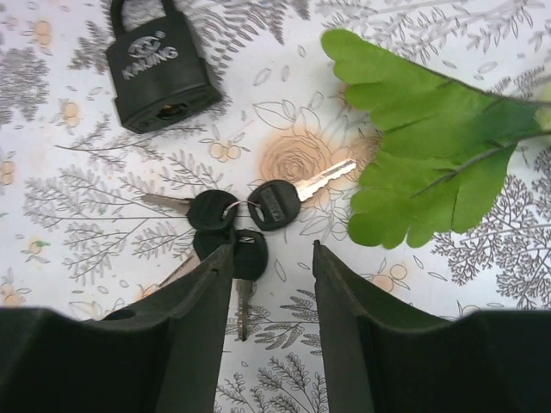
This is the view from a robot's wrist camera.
Which of the key blade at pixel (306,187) or the black padlock survives longer if the picture is cropped upward from its bottom?
A) the black padlock
B) the key blade
A

After a horizontal flip of this photo, the gripper would be on which side of the black padlock: left or right?
A) left
B) right
A

After giving the photo a quarter turn to the left, is the gripper above or below the black padlock?
A) below
B) above
B

To tow the green leaf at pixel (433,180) further from the centre of the photo, which side of it should the rope be tied to, right or left?
A) left
B) right
B

If the frame were rotated by one half-turn, where would the key blade sit relative to the green leaf, right or left?
A) right
B) left
A

If a loop walks image rows from top to bottom, which of the key blade or the black padlock does it hit last?
A) the key blade
B) the black padlock
A

